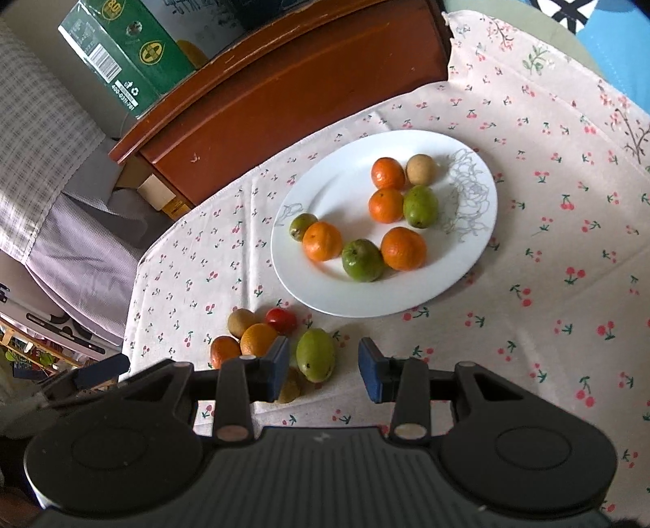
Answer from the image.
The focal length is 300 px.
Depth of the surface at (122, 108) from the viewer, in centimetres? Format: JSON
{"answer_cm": 59.1}
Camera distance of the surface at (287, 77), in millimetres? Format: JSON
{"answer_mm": 304}
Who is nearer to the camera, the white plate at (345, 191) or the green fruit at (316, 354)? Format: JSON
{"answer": "green fruit"}
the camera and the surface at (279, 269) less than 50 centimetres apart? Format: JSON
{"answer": true}
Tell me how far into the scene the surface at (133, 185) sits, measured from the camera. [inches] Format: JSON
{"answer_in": 20.9}
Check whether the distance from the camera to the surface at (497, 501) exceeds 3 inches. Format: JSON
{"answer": false}
